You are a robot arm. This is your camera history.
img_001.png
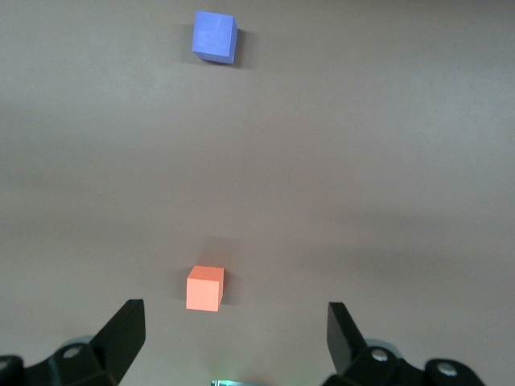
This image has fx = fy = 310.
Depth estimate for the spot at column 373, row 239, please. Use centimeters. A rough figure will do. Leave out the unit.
61
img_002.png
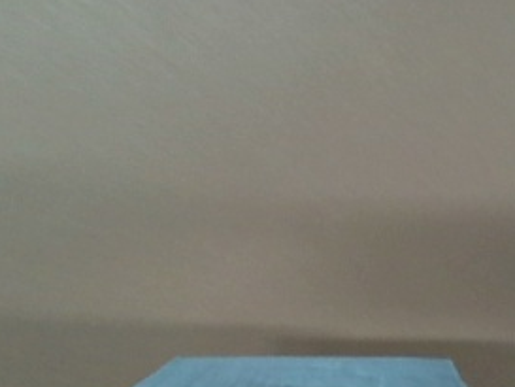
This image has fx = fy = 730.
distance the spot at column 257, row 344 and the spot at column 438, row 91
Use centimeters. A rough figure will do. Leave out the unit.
9
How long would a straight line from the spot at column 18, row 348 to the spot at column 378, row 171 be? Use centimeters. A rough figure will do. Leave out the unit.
12
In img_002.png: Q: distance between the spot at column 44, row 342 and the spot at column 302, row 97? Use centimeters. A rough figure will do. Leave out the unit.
11
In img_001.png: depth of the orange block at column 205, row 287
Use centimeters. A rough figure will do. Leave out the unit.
58
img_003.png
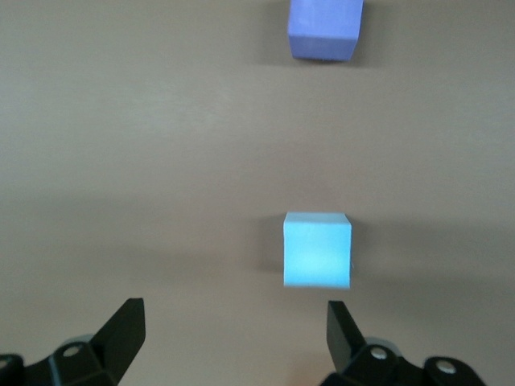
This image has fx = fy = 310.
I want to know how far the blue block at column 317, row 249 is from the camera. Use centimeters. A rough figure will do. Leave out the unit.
28
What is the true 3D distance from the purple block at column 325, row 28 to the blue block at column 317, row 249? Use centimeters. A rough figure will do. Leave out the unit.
19
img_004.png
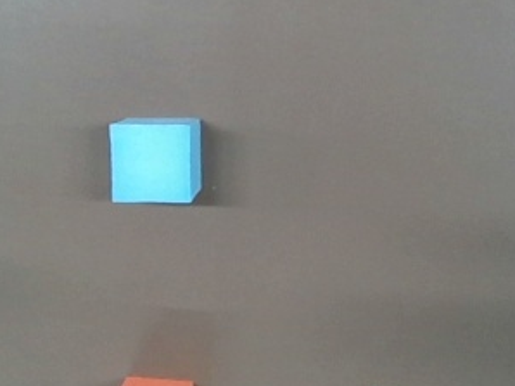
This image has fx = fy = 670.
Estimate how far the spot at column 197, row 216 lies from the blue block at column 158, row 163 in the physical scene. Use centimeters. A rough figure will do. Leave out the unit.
8
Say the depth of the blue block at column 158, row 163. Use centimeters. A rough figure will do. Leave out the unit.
50
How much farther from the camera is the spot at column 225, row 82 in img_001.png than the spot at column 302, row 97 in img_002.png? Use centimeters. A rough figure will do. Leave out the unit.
35
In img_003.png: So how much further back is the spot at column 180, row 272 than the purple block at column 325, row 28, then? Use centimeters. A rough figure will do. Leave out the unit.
11
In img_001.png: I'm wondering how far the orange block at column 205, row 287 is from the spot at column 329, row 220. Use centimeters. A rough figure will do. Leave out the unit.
27
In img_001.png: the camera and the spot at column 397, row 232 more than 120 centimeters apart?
No.
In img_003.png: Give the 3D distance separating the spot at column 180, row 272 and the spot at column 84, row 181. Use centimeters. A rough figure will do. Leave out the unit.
16
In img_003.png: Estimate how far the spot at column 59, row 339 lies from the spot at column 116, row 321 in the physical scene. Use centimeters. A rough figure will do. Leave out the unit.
38
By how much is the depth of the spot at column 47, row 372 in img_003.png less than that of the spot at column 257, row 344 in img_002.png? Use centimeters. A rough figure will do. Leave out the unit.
11
